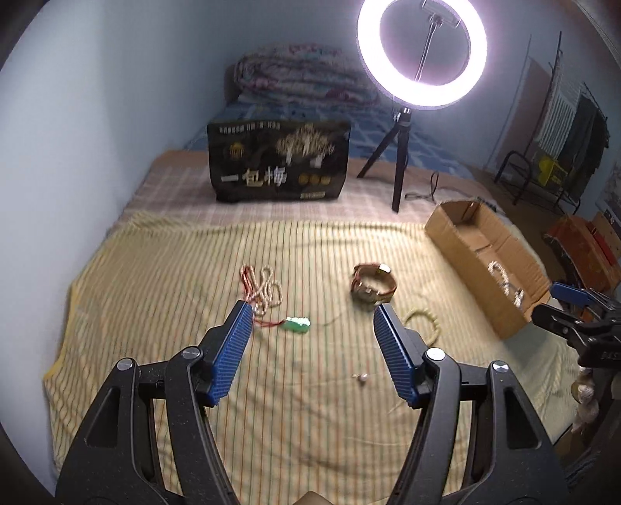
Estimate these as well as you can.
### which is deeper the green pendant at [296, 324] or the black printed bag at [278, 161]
black printed bag

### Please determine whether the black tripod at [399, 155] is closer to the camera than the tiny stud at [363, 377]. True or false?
False

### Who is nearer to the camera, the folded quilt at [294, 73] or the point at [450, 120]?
folded quilt at [294, 73]

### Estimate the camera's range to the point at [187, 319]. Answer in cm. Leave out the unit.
24.8

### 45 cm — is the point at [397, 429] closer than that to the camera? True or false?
True

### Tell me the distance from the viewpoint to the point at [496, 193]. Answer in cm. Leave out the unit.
148.0

